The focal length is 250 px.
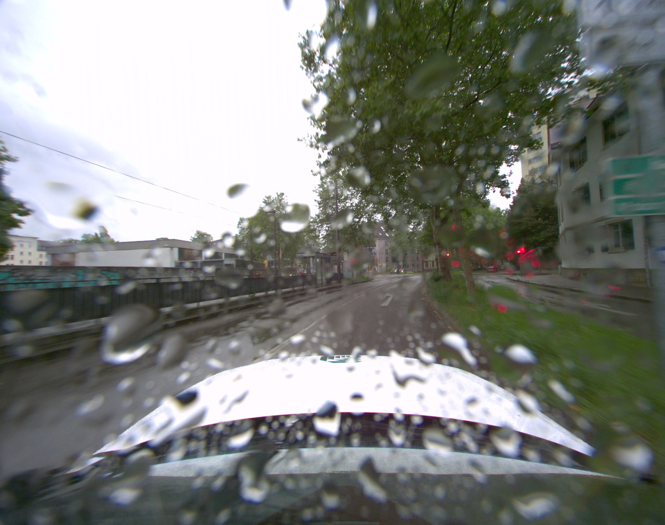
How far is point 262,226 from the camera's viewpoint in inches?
1918

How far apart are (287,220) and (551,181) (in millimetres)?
47106

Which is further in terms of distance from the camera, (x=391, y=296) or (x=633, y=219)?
(x=633, y=219)

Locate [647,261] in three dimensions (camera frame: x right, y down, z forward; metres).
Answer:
(14.69, 0.01, 11.76)

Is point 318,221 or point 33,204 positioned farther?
point 318,221

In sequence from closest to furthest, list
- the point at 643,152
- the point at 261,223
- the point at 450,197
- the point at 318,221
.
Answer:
the point at 643,152, the point at 450,197, the point at 318,221, the point at 261,223

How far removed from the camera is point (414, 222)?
120 ft

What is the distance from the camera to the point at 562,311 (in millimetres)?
5403

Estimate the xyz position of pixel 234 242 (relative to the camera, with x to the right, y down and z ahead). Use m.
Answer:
(-23.11, -4.22, 55.88)

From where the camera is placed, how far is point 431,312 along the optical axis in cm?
728

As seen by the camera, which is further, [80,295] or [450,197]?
[450,197]

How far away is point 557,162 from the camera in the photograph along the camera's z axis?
2.80 meters

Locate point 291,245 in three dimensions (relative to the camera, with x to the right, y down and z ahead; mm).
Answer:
(-9454, -3082, 51600)

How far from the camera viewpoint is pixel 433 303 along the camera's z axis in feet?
27.4

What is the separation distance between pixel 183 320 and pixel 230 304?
251 centimetres

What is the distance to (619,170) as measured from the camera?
2.60 m

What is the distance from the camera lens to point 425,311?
7.30m

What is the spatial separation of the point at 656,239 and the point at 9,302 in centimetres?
2130

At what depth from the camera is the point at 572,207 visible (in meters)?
2.82

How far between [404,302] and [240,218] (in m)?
57.0

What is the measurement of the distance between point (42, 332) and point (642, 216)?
21.4 m

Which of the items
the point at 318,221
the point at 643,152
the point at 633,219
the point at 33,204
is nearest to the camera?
the point at 643,152

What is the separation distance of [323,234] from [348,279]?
12.5 m
